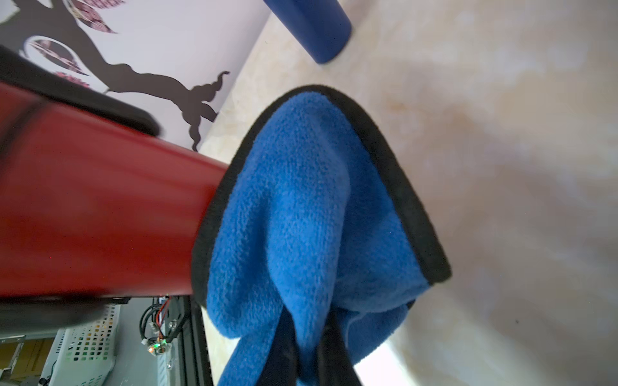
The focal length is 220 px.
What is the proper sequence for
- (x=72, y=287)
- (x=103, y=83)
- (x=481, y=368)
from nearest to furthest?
1. (x=72, y=287)
2. (x=481, y=368)
3. (x=103, y=83)

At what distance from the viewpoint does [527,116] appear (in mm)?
166

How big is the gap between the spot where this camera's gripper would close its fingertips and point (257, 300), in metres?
0.021

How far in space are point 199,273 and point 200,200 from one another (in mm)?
29

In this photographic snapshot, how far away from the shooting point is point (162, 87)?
0.531 m

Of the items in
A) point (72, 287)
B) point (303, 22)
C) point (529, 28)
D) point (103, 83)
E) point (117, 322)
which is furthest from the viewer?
point (117, 322)

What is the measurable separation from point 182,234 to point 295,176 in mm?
53

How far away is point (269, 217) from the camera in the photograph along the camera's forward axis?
0.091m

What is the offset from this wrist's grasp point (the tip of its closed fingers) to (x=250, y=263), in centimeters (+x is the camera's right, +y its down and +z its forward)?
(-2.2, -1.9, -0.2)

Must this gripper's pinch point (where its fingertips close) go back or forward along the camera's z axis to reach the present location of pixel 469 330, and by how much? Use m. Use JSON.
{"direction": "forward", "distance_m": 0.045}

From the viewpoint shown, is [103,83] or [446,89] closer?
[446,89]

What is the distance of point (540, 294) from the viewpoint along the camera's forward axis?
129 millimetres

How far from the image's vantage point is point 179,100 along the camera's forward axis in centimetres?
56.1

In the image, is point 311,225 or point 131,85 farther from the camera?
point 131,85

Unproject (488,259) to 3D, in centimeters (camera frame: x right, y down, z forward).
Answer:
(12.9, 4.8, 14.9)

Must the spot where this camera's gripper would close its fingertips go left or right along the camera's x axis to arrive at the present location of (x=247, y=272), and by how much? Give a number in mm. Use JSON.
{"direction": "left", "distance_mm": 24}

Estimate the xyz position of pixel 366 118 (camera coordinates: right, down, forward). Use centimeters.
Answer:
(2.9, -2.8, 9.7)

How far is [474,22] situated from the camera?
0.212 metres

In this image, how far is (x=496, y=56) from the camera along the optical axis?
191mm

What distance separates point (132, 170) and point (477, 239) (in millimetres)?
211

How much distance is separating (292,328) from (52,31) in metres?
0.663

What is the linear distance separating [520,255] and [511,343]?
0.050 m

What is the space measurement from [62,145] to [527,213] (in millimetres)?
246

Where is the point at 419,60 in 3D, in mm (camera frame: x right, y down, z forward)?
(135, -132, 245)

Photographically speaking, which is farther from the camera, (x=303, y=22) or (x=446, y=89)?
(x=303, y=22)

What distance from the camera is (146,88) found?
51.9cm

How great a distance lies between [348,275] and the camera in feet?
0.310
